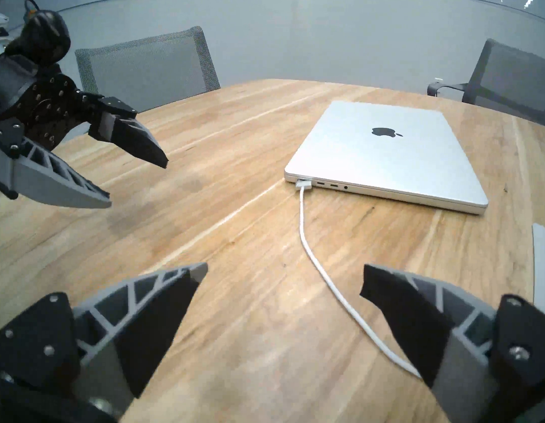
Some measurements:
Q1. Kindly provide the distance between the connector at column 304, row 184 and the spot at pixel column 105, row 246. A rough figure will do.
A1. 0.21 m

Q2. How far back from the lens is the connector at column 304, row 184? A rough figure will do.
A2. 0.26 m

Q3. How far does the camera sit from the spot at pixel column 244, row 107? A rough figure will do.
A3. 0.55 m

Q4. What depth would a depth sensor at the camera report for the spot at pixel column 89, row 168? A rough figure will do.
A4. 0.36 m

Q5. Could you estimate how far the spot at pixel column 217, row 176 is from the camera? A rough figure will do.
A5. 0.31 m

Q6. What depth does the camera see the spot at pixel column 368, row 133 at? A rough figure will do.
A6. 0.35 m

